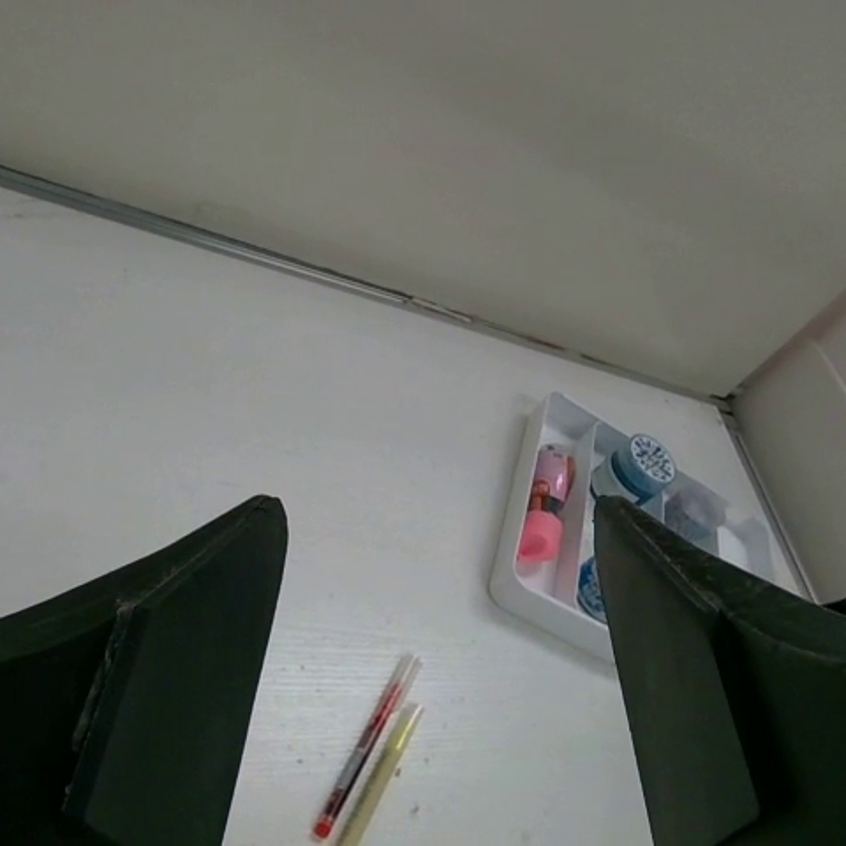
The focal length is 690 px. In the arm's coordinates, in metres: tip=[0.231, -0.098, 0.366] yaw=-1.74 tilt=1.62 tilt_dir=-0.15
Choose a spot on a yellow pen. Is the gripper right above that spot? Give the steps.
Yellow pen: pixel (411, 714)
Where the gripper would land: (154, 842)
Gap right in the picture ≈ 0.155 m
Gap up in the picture ≈ 0.097 m
Picture right, in the arm's axes = (cos(yaw), sin(yaw)) = (cos(-1.74), sin(-1.74)) = (-0.168, -0.986)
Picture up, in the arm's axes = (-sin(yaw), cos(yaw)) = (0.986, -0.168)
Move = gap right · picture right + gap up · picture up = 0.155 · (-0.168, -0.986) + 0.097 · (0.986, -0.168) = (0.070, -0.169) m
Target = tip + move = (0.231, -0.098) + (0.070, -0.169) = (0.301, -0.267) m
Distance to move = √(0.070² + (-0.169)²) = 0.183 m
Lined up (within 0.02 m)? 0.183 ≥ 0.02, so no
